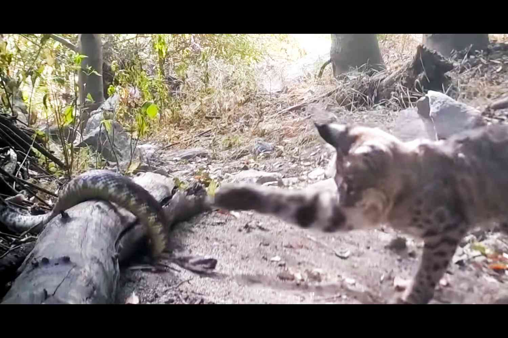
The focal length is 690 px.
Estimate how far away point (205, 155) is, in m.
4.098
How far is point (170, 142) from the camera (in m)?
4.183
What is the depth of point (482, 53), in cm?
403.5
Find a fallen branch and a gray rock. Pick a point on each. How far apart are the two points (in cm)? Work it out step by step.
Fallen branch: at (308, 101), depth ≈ 406.9 cm
Gray rock: at (436, 118), depth ≈ 380.0 cm
Gap across the image ≈ 70.0 cm
Depth gap = 406.9 - 380.0 = 26.9 cm
Total distance = √(gap across the image² + depth gap²) = √(70.0² + 26.9²) = 75.0 cm
